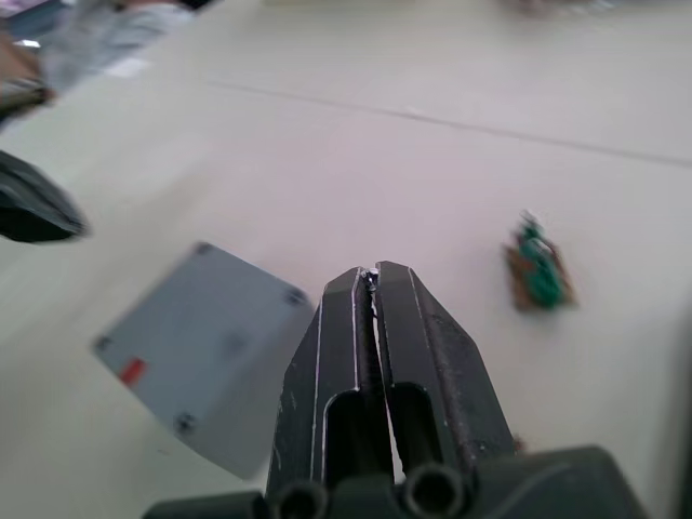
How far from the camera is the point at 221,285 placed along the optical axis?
178mm

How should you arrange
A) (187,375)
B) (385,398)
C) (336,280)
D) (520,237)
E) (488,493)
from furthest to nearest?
(520,237), (187,375), (336,280), (385,398), (488,493)

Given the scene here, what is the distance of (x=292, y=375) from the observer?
0.225ft

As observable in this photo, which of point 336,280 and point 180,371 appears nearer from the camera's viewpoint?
point 336,280

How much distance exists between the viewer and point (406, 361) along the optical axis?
6.4cm

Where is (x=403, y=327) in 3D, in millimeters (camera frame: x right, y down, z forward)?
(9, 11, 69)

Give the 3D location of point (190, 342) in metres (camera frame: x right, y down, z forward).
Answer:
(-0.060, 0.032, 0.161)

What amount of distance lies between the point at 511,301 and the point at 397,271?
0.142 m

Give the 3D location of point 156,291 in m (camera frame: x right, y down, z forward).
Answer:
(-0.082, 0.015, 0.182)

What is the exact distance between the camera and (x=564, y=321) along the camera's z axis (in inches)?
7.72

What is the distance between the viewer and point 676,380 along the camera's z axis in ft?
0.564

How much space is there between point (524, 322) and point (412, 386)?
15.7 cm

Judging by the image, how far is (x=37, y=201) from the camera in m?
0.162

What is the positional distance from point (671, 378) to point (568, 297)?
0.051 m

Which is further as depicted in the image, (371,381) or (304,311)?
(304,311)

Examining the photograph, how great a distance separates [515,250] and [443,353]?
0.178m

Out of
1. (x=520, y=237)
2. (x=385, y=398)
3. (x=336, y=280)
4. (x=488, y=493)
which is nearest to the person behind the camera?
(x=488, y=493)

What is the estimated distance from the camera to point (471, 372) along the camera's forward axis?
65 mm

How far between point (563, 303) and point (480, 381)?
161 millimetres

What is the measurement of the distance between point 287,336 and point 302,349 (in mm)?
94

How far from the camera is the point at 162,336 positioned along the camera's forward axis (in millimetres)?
165

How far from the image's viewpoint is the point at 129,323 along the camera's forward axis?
0.565 feet

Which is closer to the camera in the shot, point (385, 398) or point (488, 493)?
point (488, 493)
